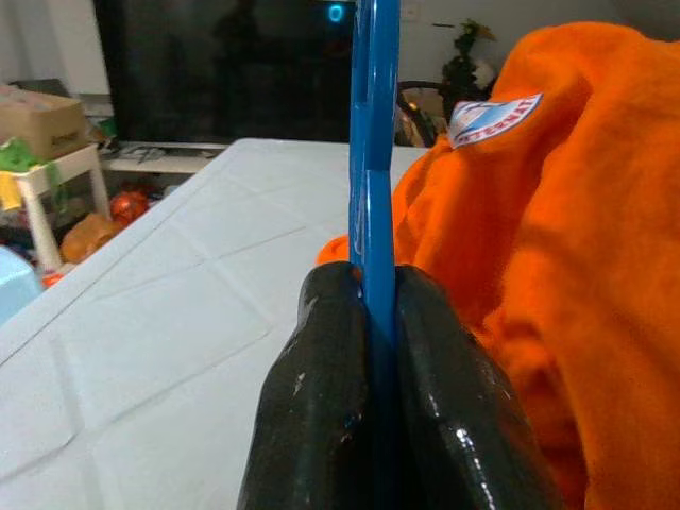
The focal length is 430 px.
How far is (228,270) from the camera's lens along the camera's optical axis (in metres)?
0.350

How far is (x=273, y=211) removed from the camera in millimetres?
467

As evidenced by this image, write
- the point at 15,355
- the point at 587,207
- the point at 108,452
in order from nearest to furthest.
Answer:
the point at 587,207
the point at 108,452
the point at 15,355

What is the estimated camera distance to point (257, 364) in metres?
0.254

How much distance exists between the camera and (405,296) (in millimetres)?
79

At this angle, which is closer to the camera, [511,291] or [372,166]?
[372,166]

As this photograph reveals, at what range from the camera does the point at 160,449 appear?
199mm

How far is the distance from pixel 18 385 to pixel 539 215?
269mm

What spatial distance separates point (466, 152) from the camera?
0.197 metres

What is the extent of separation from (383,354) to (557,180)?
0.394 ft

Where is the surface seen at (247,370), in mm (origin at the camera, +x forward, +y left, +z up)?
(250, 56, -66)

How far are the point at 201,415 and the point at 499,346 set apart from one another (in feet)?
0.494

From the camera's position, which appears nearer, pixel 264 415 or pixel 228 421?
pixel 264 415

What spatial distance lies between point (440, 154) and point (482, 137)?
0.031 metres

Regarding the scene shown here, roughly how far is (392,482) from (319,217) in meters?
0.401

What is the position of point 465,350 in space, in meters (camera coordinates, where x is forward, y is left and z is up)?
(0.066, -0.019, -0.015)

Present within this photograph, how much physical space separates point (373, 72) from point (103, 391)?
223 mm

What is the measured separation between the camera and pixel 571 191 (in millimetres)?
155

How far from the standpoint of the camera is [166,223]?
43.0cm

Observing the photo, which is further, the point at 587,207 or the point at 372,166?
the point at 587,207

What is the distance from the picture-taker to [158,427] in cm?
21.1

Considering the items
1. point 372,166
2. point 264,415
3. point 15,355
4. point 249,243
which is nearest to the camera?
point 264,415

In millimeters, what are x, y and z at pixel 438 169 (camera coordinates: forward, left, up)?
(211, -46, 42)
